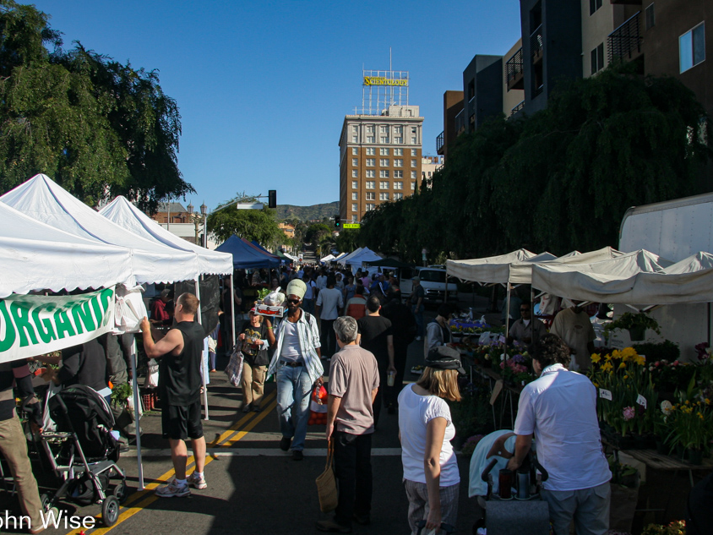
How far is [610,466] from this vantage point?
4.61m

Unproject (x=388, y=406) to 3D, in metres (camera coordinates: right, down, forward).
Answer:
(0.49, 2.16, 8.25)

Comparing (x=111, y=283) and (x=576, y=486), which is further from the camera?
(x=111, y=283)

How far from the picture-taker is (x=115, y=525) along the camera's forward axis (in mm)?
4561

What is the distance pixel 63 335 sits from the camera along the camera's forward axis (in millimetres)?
4402

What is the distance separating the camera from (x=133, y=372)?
5.65 metres

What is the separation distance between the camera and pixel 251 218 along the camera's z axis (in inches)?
2160

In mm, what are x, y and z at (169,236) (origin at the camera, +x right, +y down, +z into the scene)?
(-3478, -580, 9814)

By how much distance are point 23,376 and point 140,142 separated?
17.4 meters

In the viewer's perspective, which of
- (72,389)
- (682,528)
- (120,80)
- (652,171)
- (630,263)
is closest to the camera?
(682,528)

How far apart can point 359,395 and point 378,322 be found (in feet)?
9.41

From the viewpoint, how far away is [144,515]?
15.6ft

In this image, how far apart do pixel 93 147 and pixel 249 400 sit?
508 inches

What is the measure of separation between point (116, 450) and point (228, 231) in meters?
50.6

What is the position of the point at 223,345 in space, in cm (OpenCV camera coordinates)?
(-331, 193, 1313)

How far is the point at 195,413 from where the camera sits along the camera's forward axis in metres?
5.20

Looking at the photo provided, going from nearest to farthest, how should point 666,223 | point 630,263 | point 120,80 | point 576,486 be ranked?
point 576,486
point 630,263
point 666,223
point 120,80

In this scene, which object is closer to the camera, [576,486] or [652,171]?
[576,486]

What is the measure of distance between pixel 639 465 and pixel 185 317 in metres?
4.45

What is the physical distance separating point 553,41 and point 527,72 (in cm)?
235

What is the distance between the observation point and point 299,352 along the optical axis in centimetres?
634

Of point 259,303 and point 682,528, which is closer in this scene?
point 682,528

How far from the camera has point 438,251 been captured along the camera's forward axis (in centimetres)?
2753
